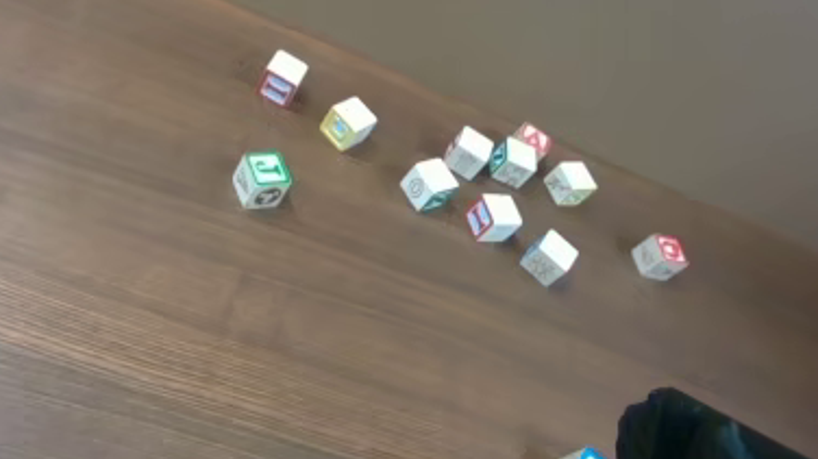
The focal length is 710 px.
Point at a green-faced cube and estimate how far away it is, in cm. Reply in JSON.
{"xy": [262, 172], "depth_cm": 51.0}
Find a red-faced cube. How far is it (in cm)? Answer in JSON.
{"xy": [286, 68], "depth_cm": 58.8}
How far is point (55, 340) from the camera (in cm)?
41.1
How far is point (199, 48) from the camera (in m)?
0.61
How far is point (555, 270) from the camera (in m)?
0.57
